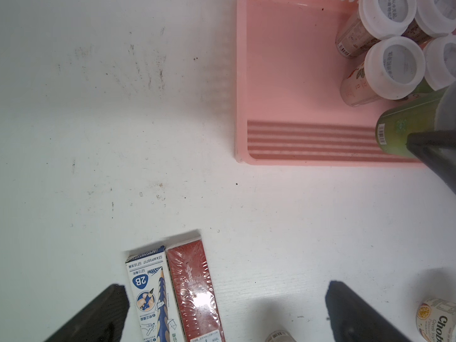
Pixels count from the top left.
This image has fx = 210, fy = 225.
Q: To slide the pink basket @ <298, 126> to the horizontal centre of the photo, which way should it move, right or left?
A: left
Q: One statement says the pink basket @ <298, 126> is right of the image centre; another says it is left. Which should be rejected, the first or the second?
A: the second
